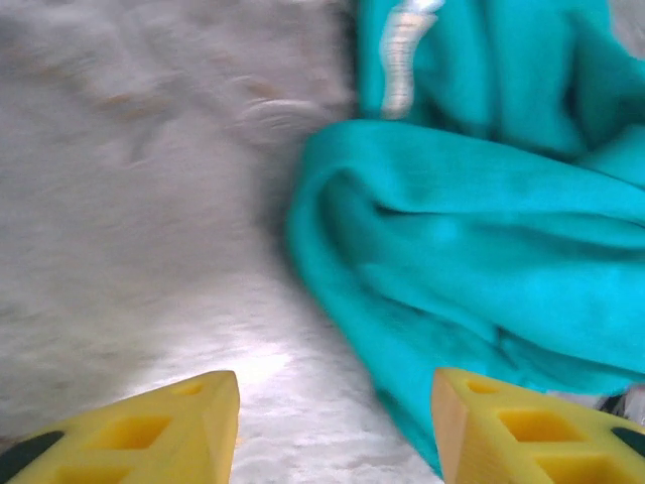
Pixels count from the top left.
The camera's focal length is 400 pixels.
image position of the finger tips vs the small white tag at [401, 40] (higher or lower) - lower
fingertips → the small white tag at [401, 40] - 12 centimetres
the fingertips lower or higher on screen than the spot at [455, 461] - higher
